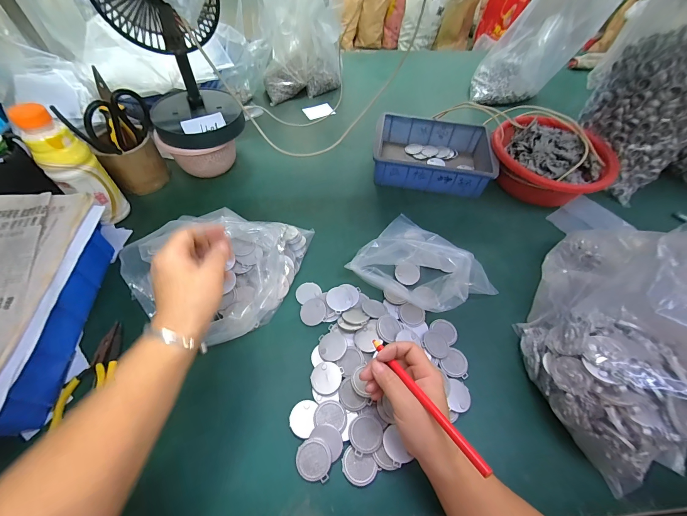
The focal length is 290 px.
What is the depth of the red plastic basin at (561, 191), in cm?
59.3
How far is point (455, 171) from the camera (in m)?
0.598
